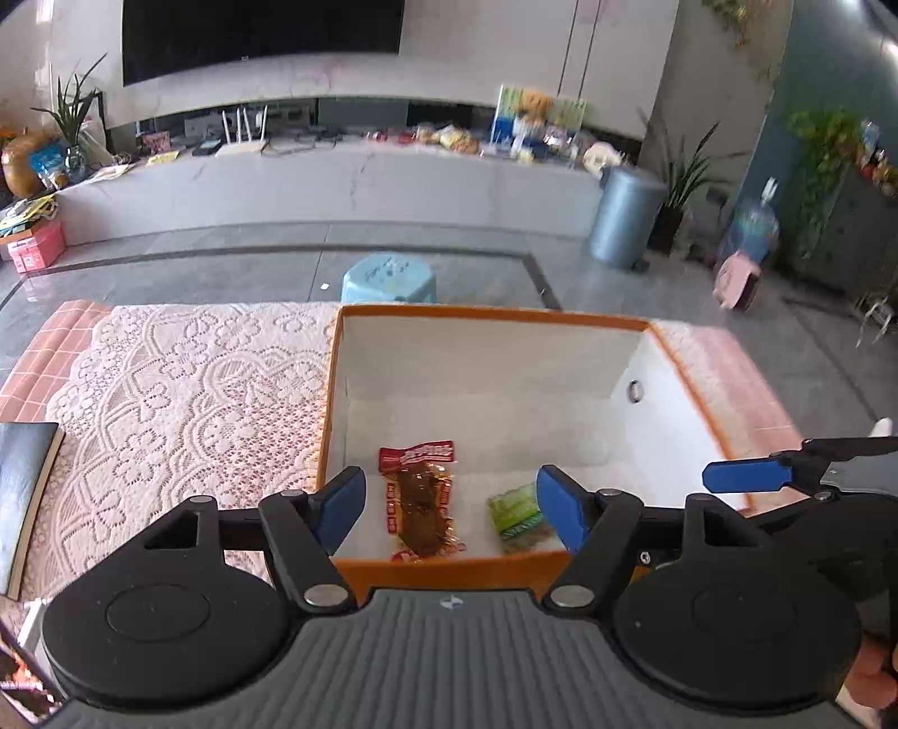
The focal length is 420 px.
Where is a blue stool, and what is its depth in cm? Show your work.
Location: (388, 278)
Opposite edges: (343, 278), (435, 278)
Size in the image = 435 - 343 = 92 px
Actual size: about 23.9 cm
Depth = focal length * actual size / size in the image = 420 * 23.9 / 92 = 109.1 cm
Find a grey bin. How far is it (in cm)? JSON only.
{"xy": [626, 225], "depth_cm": 146.6}
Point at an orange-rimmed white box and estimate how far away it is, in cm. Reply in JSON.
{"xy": [494, 315], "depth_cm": 35.2}
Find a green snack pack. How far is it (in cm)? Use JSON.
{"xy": [519, 511], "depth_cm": 30.3}
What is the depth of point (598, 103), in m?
1.493
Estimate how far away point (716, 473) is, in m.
0.197
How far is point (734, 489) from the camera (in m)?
0.186
